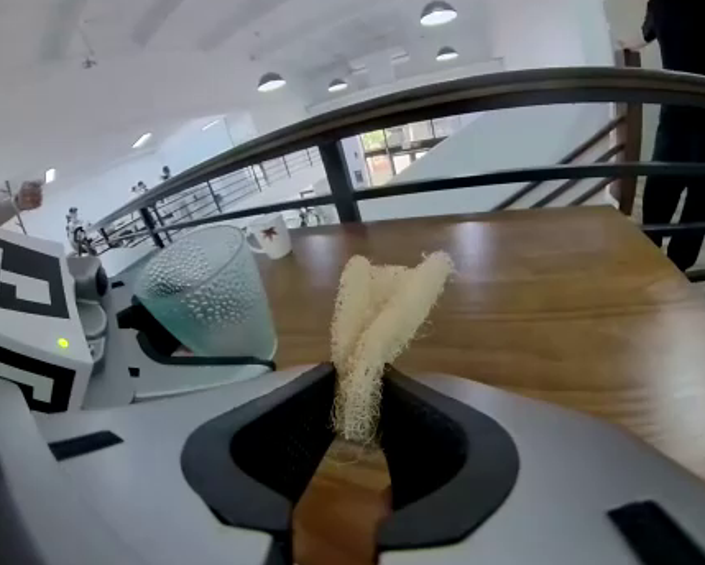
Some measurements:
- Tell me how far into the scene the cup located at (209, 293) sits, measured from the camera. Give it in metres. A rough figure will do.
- Estimated at 0.13 metres.
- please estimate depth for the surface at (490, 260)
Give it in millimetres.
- The depth is 361 millimetres.
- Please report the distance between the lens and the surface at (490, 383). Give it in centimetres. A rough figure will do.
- Around 22 centimetres.
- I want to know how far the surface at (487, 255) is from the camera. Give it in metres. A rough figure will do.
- 0.37 metres or so.
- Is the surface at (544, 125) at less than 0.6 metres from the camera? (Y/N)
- N
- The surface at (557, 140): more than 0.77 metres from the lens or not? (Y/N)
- Y
